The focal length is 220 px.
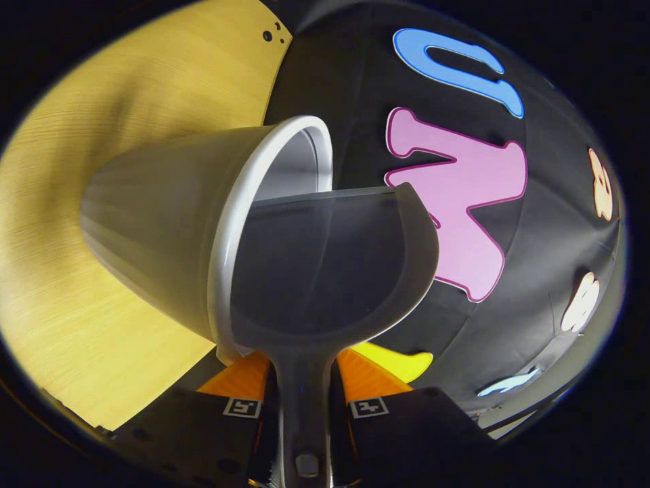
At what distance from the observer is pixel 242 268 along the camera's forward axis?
0.162 meters

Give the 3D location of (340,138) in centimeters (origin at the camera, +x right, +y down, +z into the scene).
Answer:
(4.0, -25.3, 41.0)

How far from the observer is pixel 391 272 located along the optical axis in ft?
0.493

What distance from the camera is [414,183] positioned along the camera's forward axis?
36.9cm

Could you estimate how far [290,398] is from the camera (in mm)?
75

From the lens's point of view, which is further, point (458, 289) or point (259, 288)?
point (458, 289)

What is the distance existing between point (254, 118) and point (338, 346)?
0.581 m

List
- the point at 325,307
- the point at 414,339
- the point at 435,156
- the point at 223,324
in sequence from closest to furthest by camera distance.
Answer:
the point at 223,324 → the point at 325,307 → the point at 435,156 → the point at 414,339

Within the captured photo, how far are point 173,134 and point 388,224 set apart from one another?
36.3 cm

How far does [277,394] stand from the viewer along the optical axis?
0.243ft

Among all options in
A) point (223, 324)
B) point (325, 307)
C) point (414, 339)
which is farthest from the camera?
point (414, 339)

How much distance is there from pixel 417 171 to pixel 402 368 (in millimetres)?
522

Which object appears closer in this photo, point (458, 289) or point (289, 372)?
point (289, 372)

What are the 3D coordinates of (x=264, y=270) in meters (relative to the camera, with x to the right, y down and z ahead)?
(-0.046, 0.023, 0.160)

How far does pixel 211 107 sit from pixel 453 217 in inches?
20.70

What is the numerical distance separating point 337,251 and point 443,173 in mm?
324

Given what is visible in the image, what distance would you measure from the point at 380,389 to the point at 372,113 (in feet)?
1.599

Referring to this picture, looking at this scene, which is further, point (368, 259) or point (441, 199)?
point (441, 199)

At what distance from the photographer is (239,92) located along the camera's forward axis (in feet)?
1.157

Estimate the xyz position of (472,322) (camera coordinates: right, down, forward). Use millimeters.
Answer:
(346, 198, 381)

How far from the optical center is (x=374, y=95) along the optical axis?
13.90 inches

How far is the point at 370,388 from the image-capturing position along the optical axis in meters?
0.076

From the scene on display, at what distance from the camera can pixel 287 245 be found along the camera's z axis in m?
0.167
